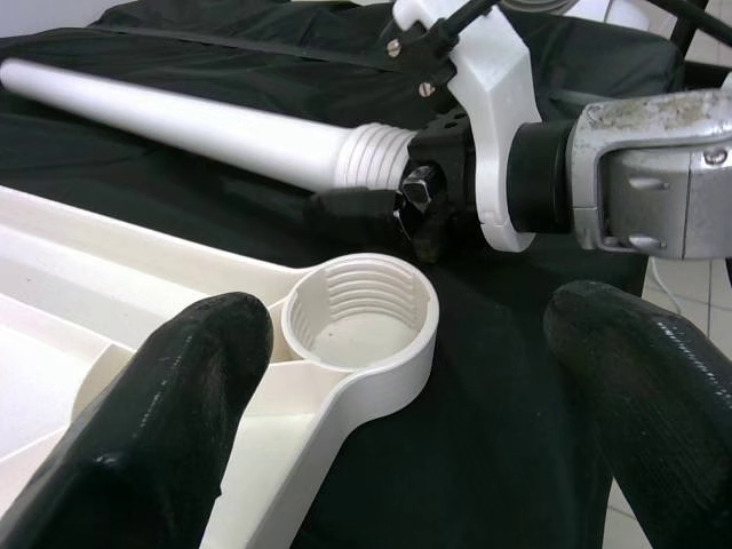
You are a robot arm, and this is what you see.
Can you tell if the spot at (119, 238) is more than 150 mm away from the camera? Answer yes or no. Yes.
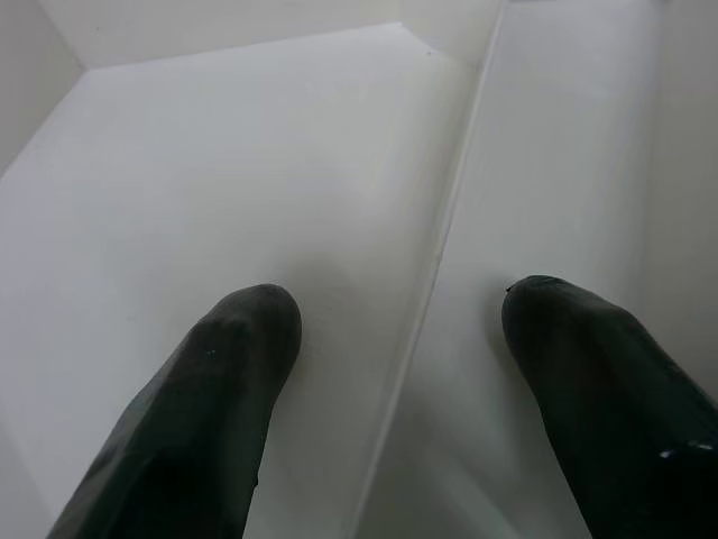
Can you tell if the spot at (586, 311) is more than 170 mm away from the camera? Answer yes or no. No.
